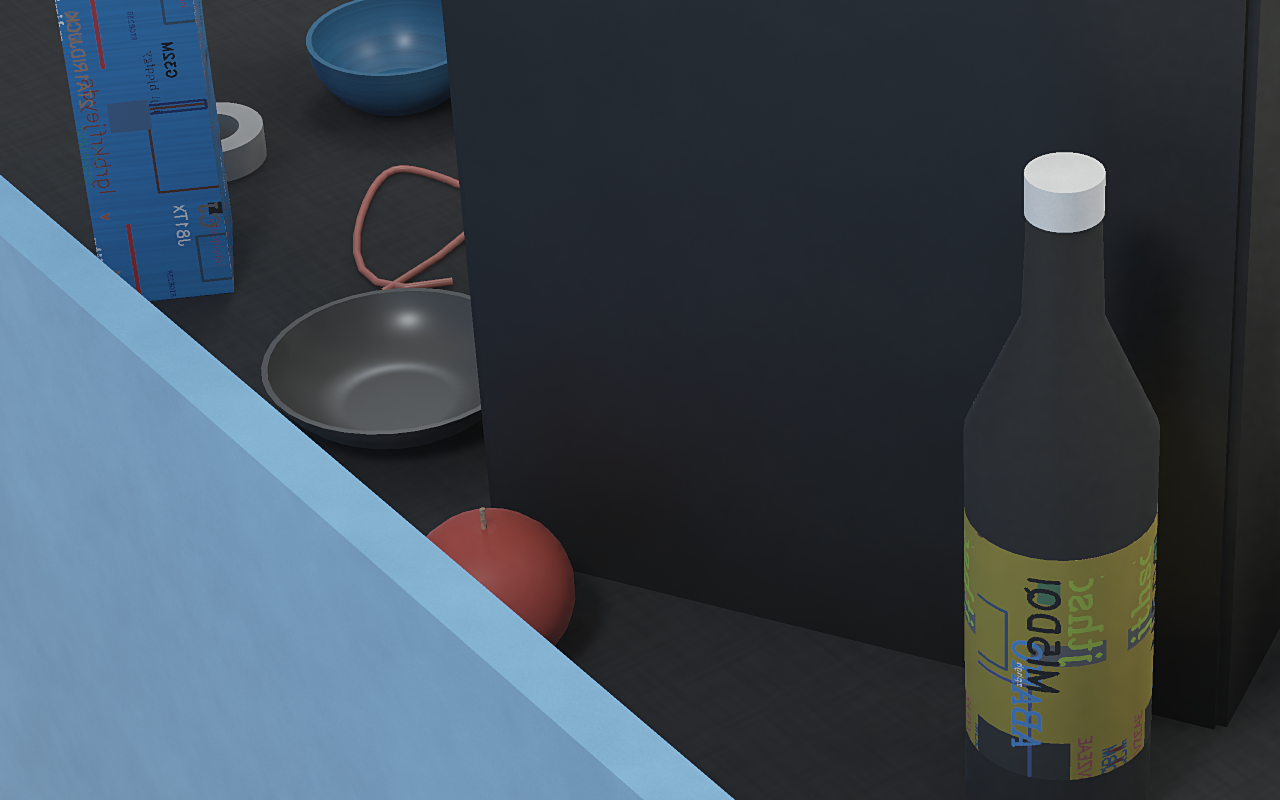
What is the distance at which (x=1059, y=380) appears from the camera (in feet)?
4.374

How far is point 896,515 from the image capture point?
59.84 inches

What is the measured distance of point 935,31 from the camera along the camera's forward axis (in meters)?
1.379

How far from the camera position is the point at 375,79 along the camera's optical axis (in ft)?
6.392

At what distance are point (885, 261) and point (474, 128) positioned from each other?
0.192 meters

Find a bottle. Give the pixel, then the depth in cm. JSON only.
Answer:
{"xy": [1060, 525], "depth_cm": 135.1}

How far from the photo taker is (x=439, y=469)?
1.699 metres

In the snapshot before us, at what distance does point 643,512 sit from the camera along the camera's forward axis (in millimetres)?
1585

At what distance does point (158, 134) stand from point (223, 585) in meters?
0.612

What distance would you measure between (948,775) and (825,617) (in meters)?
0.112

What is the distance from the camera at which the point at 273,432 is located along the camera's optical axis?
1161mm

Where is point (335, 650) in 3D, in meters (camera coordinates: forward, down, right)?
(1.152, 0.082, -0.100)

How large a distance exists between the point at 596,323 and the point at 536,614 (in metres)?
0.129

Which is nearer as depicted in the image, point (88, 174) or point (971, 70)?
point (971, 70)

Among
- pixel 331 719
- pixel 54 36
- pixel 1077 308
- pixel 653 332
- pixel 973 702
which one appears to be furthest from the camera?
pixel 54 36

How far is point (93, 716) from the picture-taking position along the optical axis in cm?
139.7

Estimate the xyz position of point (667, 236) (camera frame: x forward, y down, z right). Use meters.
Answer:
(1.494, -0.069, 0.012)

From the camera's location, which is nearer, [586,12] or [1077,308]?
[1077,308]
